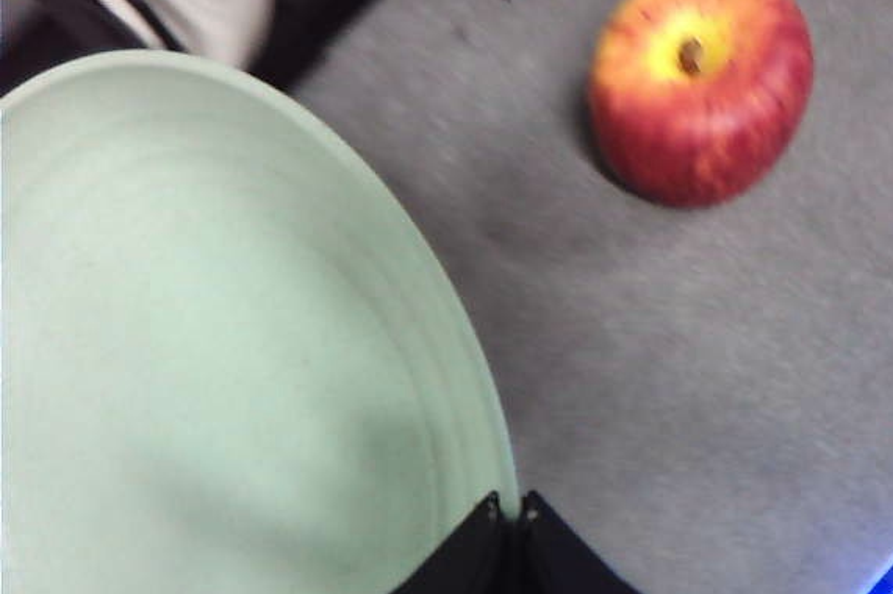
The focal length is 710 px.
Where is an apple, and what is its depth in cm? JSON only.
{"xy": [699, 83], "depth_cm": 22.1}
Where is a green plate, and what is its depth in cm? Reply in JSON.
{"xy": [252, 410], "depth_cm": 17.1}
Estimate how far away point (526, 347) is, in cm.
27.5
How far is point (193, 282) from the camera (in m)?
0.168
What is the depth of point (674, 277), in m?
0.273
